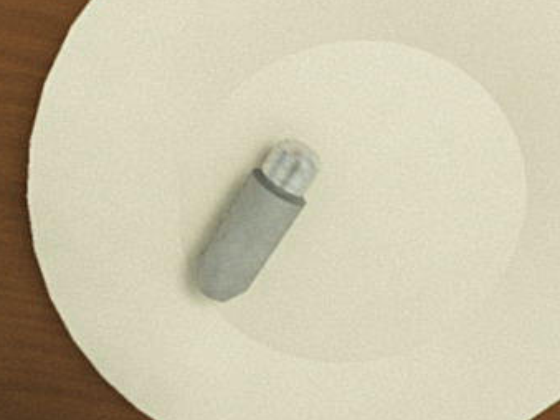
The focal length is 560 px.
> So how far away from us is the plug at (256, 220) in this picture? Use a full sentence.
The distance between the lens and the plug at (256, 220) is 16.4 cm.
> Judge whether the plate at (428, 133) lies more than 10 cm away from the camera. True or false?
true
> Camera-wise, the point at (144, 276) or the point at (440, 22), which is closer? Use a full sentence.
Comparing the point at (144, 276) with the point at (440, 22), the nearer to the camera is the point at (440, 22).
